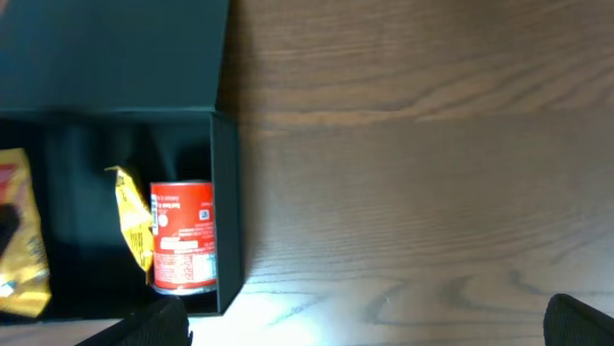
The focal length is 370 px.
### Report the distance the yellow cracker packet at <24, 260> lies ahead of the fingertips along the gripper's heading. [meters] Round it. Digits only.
0.15

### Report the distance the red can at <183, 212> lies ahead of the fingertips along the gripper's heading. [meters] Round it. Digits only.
0.22

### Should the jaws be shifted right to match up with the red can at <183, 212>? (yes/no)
no

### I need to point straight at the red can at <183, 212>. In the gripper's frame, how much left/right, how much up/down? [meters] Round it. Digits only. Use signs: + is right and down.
[-0.16, 0.08]

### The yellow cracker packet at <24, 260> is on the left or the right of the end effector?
left

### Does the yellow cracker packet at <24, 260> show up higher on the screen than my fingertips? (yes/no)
yes

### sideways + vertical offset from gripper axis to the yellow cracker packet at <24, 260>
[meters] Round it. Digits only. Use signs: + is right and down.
[-0.25, 0.09]

